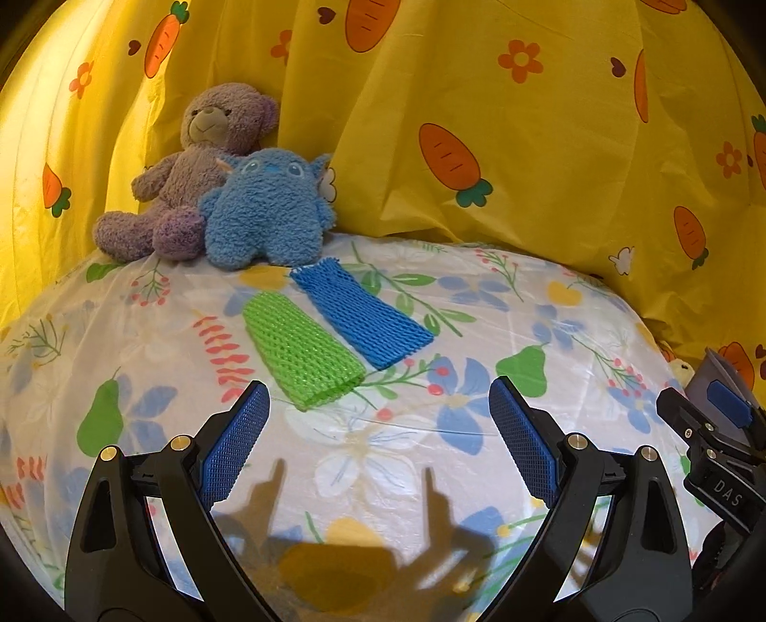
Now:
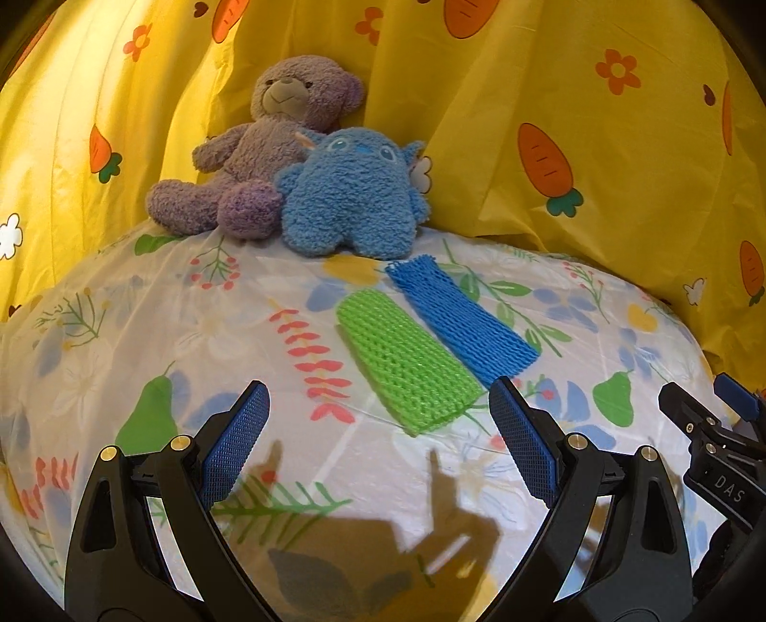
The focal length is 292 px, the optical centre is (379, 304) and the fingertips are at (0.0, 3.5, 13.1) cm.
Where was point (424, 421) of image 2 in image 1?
[306, 395]
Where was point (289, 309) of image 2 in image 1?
[209, 316]
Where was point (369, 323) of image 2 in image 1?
[264, 319]
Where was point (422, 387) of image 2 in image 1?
[305, 368]
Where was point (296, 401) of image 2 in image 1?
[209, 388]
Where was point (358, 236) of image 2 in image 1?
[269, 248]
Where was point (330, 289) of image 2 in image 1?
[243, 296]
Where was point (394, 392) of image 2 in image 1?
[283, 373]
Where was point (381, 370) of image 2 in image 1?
[273, 356]
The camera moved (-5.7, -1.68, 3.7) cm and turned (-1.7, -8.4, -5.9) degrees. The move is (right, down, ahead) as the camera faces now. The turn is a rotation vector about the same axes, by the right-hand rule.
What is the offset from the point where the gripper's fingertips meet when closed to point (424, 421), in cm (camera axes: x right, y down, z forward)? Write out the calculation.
In image 1: (306, 395)
Lens distortion: too large to triangulate
Estimated depth ≈ 17.2 cm
Right of the camera ≈ 2.9 cm
Down from the camera ≈ 7.3 cm
Offset = (right, down, depth) − fingertips = (2.9, 7.3, 17.2) − (0.0, 3.5, 13.1) = (2.9, 3.8, 4.1) cm
If I closed now, would that point be between the fingertips? no
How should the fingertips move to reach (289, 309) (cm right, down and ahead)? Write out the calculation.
In image 1: (209, 316)
Lens distortion: too large to triangulate
Estimated depth ≈ 26.2 cm
Right of the camera ≈ -8.3 cm
Down from the camera ≈ 0.4 cm
Offset = (right, down, depth) − fingertips = (-8.3, 0.4, 26.2) − (0.0, 3.5, 13.1) = (-8.3, -3.1, 13.1) cm
If I closed now, would that point be between the fingertips? no
